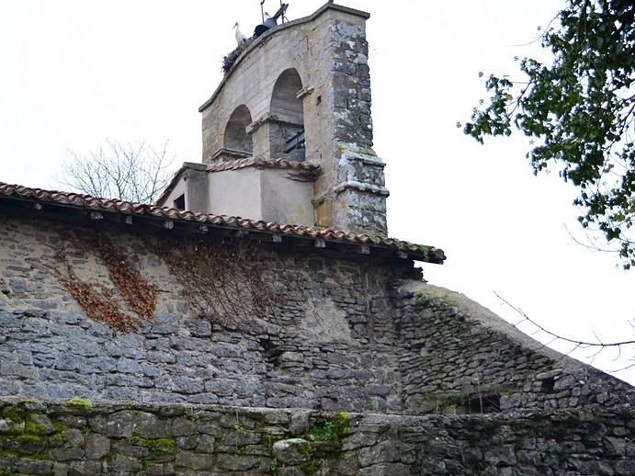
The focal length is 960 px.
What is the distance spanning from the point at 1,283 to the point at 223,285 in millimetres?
2779

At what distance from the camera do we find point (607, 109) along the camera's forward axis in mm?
8250

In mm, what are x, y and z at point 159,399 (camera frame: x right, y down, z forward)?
(-1852, 1889, 11212)

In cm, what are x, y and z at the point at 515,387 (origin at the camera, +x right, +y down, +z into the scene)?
(240, 182, 1171)

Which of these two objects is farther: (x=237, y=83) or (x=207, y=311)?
(x=237, y=83)

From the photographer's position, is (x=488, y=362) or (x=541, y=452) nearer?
(x=541, y=452)

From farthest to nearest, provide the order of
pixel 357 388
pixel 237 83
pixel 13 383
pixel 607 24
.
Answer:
pixel 237 83 → pixel 357 388 → pixel 13 383 → pixel 607 24

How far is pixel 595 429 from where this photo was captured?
877 cm

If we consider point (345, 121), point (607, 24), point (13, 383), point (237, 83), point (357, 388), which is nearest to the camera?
point (607, 24)

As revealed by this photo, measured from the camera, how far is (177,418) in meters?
7.01

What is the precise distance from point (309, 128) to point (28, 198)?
617cm

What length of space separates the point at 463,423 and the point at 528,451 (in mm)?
743

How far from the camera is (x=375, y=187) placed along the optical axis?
15.0 metres

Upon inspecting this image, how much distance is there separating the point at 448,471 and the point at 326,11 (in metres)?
10.2

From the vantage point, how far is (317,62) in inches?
628

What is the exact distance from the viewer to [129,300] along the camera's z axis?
1150cm

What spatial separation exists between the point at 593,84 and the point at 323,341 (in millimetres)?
5770

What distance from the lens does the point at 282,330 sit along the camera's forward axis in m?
12.5

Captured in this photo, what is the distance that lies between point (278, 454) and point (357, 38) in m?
10.2

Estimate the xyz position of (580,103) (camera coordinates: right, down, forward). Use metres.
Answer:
(2.26, -1.16, 8.25)

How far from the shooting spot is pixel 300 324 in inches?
498

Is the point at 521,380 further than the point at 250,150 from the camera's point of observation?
No

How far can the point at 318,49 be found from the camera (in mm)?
15998
